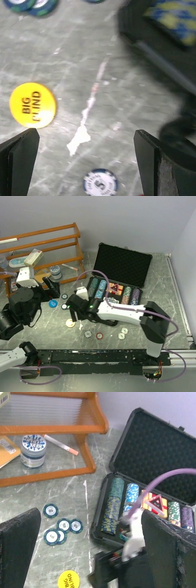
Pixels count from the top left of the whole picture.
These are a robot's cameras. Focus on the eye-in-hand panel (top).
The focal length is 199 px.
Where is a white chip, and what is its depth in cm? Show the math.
Location: (101, 183)
Edge pixels: (83, 184), (117, 184)
Size in pixels = 117 - 83 = 34 px
Real size ≈ 4.0 cm
Depth = focal length · real size / size in pixels = 199 · 4.0 / 34 = 23.4 cm
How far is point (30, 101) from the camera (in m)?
0.21
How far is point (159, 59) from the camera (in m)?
0.14
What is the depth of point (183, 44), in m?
0.13
